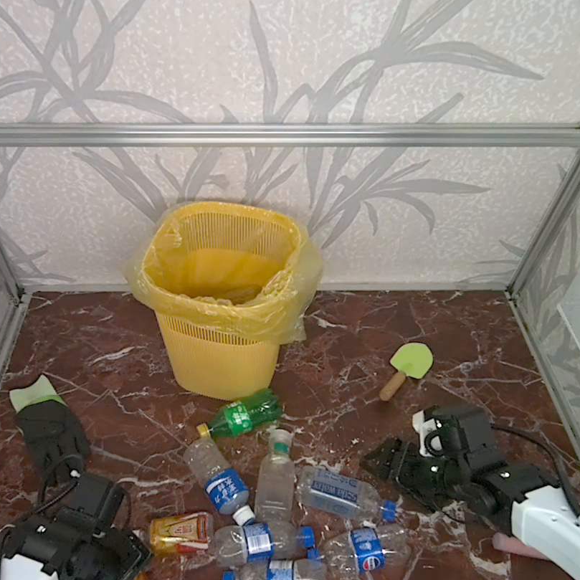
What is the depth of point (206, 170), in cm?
105.4
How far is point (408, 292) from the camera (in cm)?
125.6
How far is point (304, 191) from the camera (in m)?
1.10
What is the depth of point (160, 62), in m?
0.89
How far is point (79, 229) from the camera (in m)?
1.16
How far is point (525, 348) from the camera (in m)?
1.14
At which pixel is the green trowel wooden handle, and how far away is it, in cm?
(415, 359), 110.7 cm
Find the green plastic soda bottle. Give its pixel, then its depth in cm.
(262, 408), 97.3 cm
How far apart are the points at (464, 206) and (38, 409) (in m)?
0.97
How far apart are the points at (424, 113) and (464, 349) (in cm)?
48.9
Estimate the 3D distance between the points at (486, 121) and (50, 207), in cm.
87.8
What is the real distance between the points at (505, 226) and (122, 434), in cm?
92.8
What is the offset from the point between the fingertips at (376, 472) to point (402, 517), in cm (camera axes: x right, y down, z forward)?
5.3, 8.5, 3.6
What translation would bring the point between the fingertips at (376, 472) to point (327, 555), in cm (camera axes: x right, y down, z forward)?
-8.5, 12.4, -2.6
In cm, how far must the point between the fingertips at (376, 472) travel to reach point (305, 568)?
18.7
